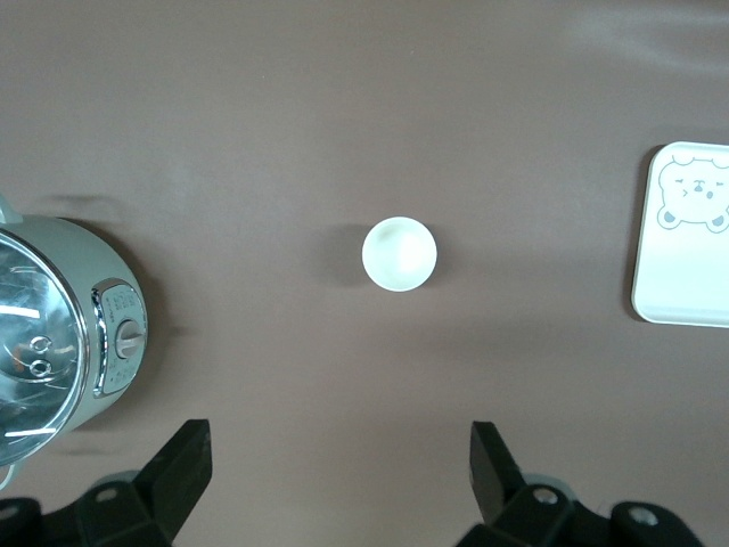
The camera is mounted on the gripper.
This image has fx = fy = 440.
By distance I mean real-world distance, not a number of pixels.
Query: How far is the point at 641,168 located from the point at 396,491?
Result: about 20.1 inches
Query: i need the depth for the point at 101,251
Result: about 19.0 inches
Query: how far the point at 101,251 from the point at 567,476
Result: about 24.9 inches
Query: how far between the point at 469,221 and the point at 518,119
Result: about 5.3 inches
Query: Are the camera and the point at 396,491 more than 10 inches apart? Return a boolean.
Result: true
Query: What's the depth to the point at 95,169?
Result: about 20.5 inches
